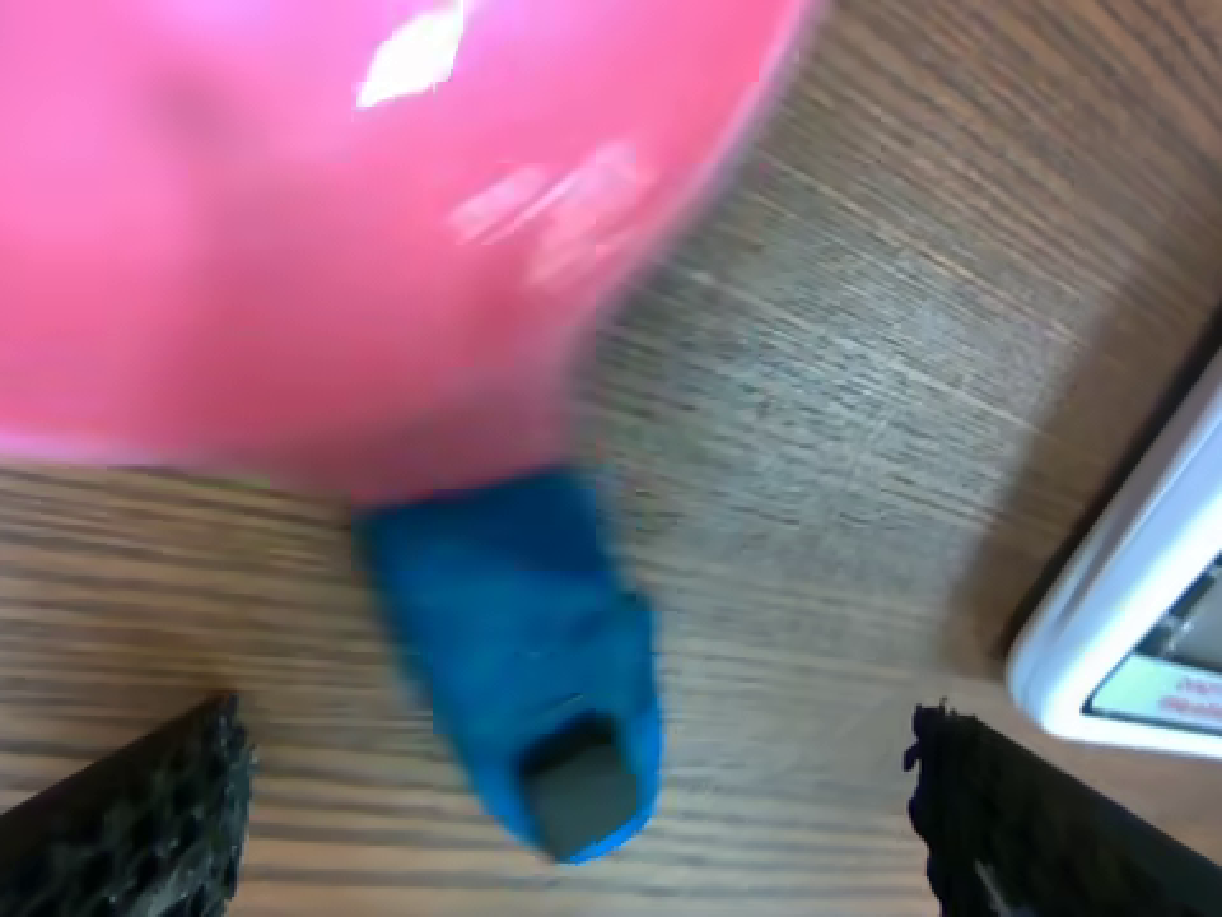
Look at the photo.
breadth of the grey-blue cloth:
No grey-blue cloth visible
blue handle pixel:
<523, 673>
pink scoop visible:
Yes
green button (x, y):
Can't see any green button
